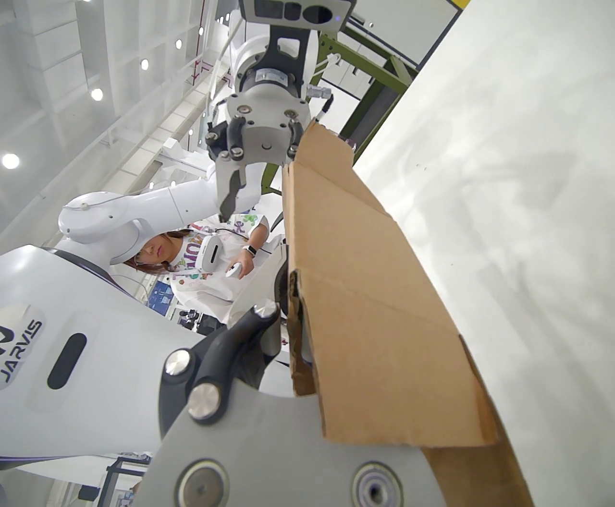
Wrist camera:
**In this photo, does the spot at pixel 313,93 lie less than 5 in from the point the shot was taken from? (yes/no)**
no

**How far is the spot at pixel 313,93 from the spot at pixel 162,401? Reply in plain English.**
The estimated distance from the spot at pixel 162,401 to the spot at pixel 313,93 is 11.0 in.

**Which is the more faraway one, the spot at pixel 136,418 or the spot at pixel 154,65? Reply in plain English.**
Between the spot at pixel 154,65 and the spot at pixel 136,418, the one that lies farther from the camera is the spot at pixel 154,65.

**How far away from the viewer does the spot at pixel 508,389 sit? Reply in plain English.**
The spot at pixel 508,389 appears at a camera distance of 6.7 in.

**is the spot at pixel 162,401 nearer to camera compared to the spot at pixel 302,178
(yes/no)**
yes

**Between the spot at pixel 302,178 and the spot at pixel 508,389, how far is it? Reply in plain English.**
The distance from the spot at pixel 508,389 to the spot at pixel 302,178 is 9.4 in.

**Under 400 in from the camera, the spot at pixel 217,14? (yes/no)**
yes

